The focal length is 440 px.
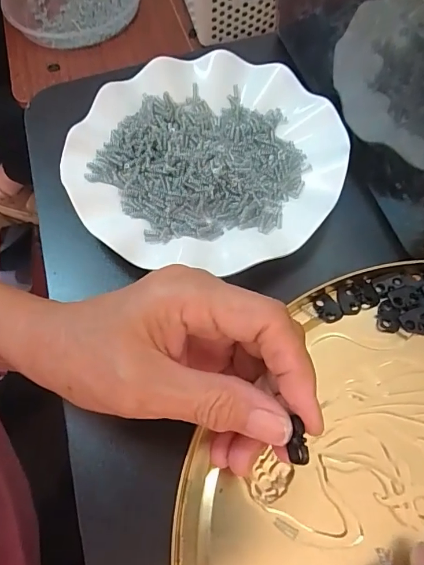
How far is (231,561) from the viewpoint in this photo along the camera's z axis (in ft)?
1.271

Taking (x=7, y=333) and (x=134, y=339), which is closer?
(x=134, y=339)

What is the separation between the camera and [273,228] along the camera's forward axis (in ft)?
0.909

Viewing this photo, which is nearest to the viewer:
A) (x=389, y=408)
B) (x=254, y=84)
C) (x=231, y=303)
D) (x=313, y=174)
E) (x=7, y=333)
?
(x=231, y=303)

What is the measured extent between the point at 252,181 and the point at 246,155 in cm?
2.3

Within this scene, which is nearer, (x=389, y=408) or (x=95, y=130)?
(x=389, y=408)

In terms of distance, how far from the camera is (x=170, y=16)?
0.721 meters

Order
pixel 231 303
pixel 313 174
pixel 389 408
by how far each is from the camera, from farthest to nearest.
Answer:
pixel 313 174, pixel 389 408, pixel 231 303

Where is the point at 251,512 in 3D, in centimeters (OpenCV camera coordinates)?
(3.3, 20.1, 39.8)

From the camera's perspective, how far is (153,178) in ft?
0.969

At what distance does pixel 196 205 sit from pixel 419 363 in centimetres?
16.3

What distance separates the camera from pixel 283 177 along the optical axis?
0.296 metres

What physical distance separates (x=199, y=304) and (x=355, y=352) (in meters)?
0.125

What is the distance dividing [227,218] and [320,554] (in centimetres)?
18.9

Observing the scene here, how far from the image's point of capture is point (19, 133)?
2.606 feet

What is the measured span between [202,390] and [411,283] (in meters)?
0.161

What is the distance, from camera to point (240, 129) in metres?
0.311

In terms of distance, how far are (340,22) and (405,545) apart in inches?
12.33

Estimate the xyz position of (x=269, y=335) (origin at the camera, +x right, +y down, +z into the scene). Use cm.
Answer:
(2.1, 1.9, 16.9)

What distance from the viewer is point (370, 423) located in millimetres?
241

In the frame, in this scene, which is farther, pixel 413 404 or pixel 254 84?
pixel 254 84

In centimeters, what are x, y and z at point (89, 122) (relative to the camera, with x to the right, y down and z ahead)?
(-8.9, -11.6, 30.7)

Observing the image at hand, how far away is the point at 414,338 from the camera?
0.260 meters
